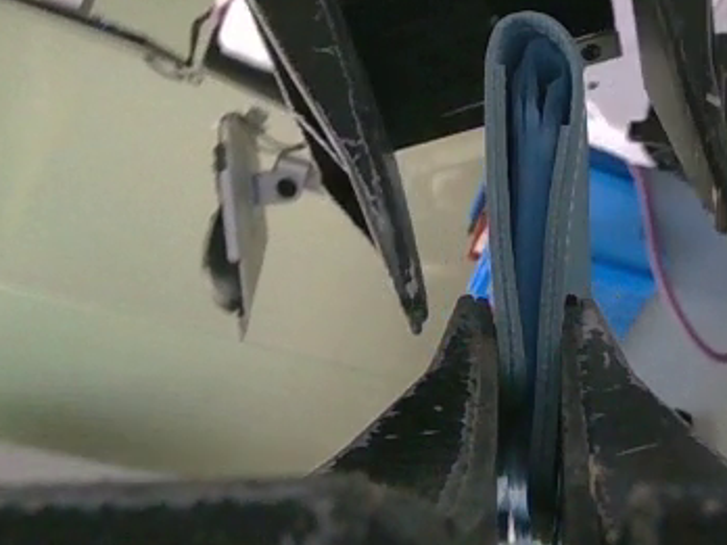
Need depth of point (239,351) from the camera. ~185 centimetres
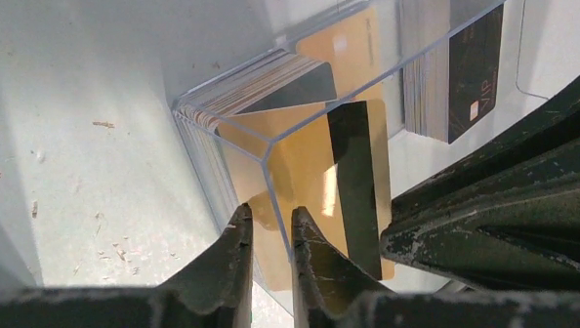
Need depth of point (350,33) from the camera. ~21 centimetres
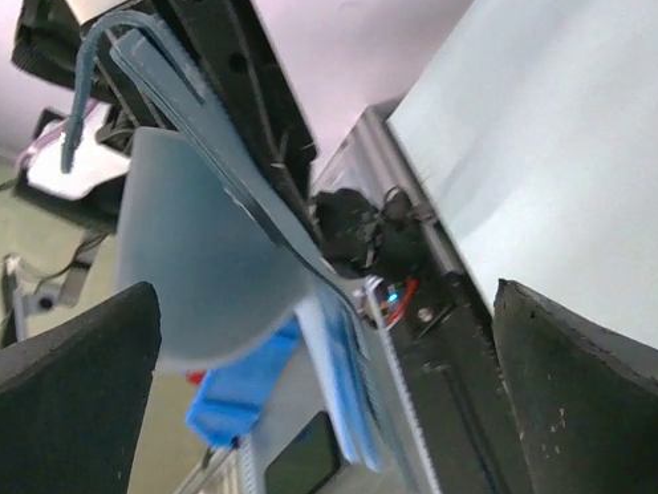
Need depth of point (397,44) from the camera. ~83 centimetres
